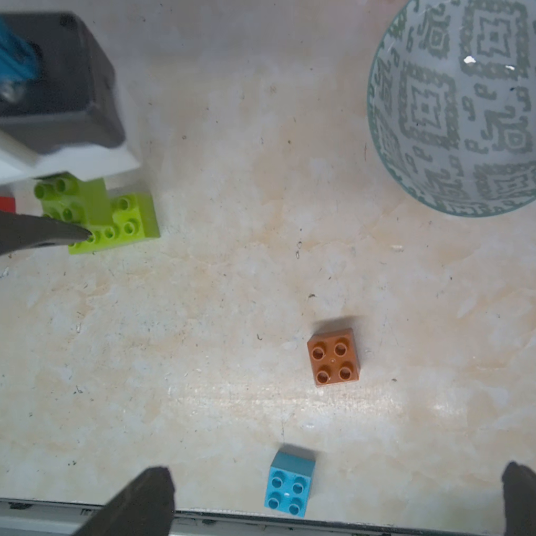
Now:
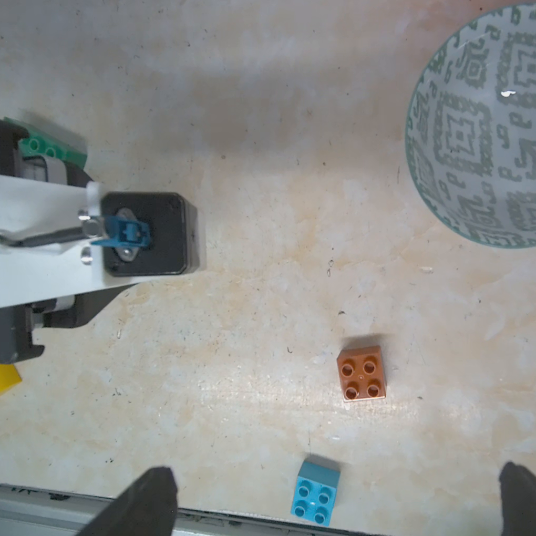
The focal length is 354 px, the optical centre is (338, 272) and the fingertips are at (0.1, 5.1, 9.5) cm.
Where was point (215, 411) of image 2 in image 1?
[183, 405]
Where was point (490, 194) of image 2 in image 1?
[457, 167]
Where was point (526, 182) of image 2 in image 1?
[493, 153]
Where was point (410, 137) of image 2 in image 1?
[372, 105]
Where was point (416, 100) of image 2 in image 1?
[377, 67]
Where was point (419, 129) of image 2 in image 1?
[381, 98]
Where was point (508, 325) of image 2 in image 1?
[480, 301]
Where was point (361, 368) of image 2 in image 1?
[332, 351]
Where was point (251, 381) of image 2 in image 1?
[220, 371]
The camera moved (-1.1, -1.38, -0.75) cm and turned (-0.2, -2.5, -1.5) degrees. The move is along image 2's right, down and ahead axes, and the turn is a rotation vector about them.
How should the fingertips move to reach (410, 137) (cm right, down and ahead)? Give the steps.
Same point in image 1: (372, 105)
Lens distortion: small
With the camera's turn undone = (372, 105) rotated by (0.2, 2.5, 1.5) degrees = (392, 104)
Parallax in y = 104 - 137 = -33 px
Pixels from centre = 104 - 272 = -168 px
Depth = (focal length × move down - pixels from centre × move ahead) / parallax = (354 × (-1.38) - (-168) × (-0.75)) / (-33) = (-488.52 - 126) / (-33) = -614.52 / (-33) = 18.6 cm
Right of the camera ≈ 3.8 cm
Down from the camera ≈ -6.6 cm
From the fingertips = (right, down, depth) - fingertips = (3.8, -6.6, 18.6) - (0.1, 5.1, 9.5) = (3.7, -11.7, 9.1) cm
If I closed now, would that point be between the fingertips? no
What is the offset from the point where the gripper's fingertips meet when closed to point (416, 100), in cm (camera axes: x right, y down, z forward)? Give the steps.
Same point in image 1: (377, 67)
Lens distortion: small
With the camera's turn undone = (377, 67) rotated by (0.2, 2.5, 1.5) degrees = (398, 65)
Parallax in y = 65 - 100 = -35 px
Pixels from centre = 65 - 272 = -207 px
Depth = (focal length × move down - pixels from centre × move ahead) / parallax = (354 × (-1.38) - (-207) × (-0.75)) / (-35) = (-488.52 - 155.25) / (-35) = -643.77 / (-35) = 18.4 cm
Right of the camera ≈ 4.0 cm
Down from the camera ≈ -8.4 cm
From the fingertips = (right, down, depth) - fingertips = (4.0, -8.4, 18.4) - (0.1, 5.1, 9.5) = (3.9, -13.5, 8.9) cm
If I closed now, would that point be between the fingertips? no
